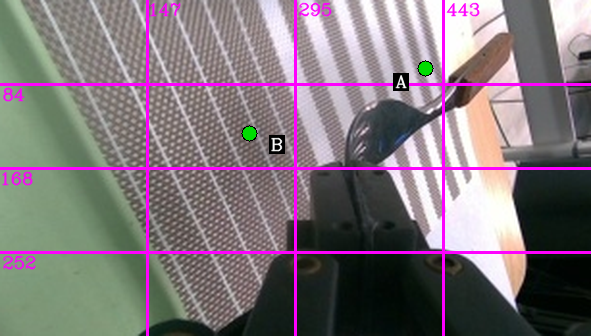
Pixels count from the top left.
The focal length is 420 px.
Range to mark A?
I'd say 261 millimeters.

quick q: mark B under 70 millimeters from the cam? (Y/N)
N

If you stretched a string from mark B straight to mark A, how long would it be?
Around 149 millimeters.

